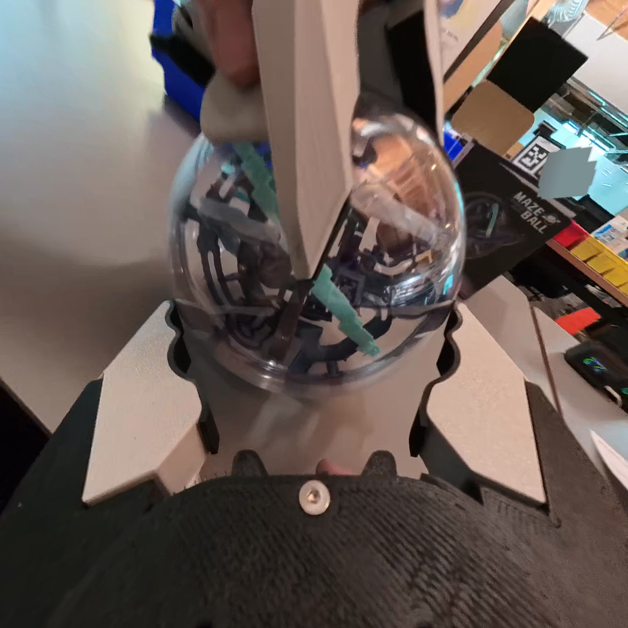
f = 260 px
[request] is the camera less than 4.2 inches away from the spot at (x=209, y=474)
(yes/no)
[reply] no
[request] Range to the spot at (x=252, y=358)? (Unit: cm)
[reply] The spot at (x=252, y=358) sits about 11.2 centimetres away.
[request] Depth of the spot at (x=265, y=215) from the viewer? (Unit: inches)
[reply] It's 3.6 inches away.
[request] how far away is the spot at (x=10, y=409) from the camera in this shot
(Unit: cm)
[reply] Somewhere near 12.2 centimetres.
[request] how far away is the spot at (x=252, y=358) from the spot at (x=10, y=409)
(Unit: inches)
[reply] Just about 4.6 inches.
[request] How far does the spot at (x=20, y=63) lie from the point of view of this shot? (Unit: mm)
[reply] 266 millimetres from the camera.
